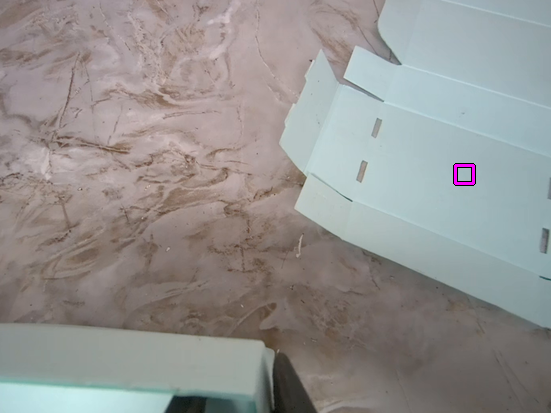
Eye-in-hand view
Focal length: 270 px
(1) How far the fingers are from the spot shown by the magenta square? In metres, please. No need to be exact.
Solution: About 0.25 m
